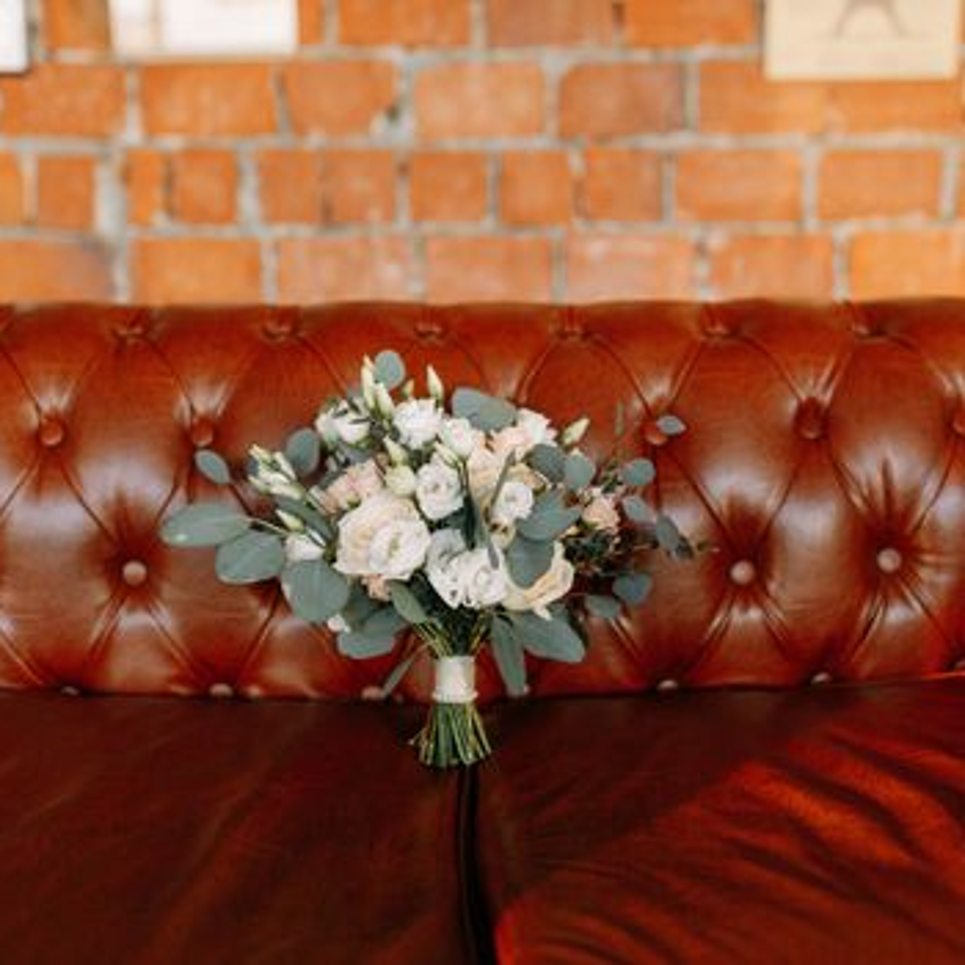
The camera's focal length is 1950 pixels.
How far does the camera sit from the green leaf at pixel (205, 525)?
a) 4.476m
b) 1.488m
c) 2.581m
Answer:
b)
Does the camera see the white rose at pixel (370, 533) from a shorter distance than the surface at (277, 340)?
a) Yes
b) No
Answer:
a)
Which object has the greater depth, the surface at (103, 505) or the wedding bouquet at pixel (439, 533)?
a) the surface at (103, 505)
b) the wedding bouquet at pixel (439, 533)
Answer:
a)
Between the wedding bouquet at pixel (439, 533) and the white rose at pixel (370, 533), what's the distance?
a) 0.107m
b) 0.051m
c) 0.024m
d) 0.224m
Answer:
b)
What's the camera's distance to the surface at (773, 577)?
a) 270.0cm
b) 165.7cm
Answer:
b)
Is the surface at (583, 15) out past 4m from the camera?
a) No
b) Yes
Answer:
a)
